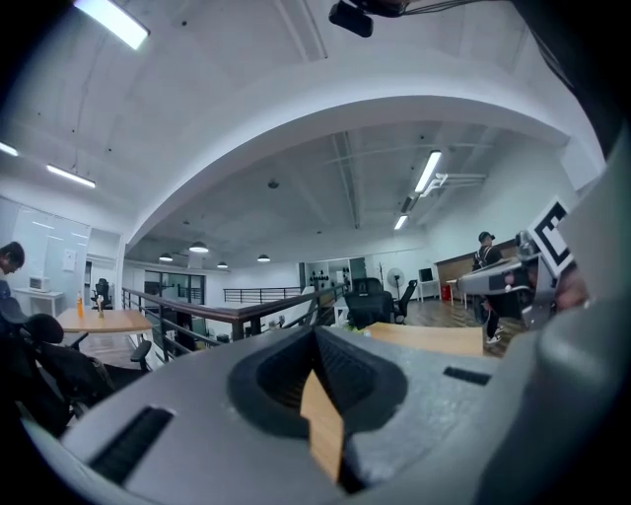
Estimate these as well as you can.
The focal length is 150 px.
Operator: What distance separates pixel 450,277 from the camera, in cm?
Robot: 422.9 centimetres
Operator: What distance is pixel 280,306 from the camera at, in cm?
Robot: 111.1 centimetres
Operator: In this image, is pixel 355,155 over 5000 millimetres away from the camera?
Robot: no
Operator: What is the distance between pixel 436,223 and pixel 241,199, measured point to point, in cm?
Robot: 671.2 centimetres
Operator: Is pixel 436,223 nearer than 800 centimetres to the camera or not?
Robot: yes
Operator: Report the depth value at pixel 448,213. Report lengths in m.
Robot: 4.119 metres
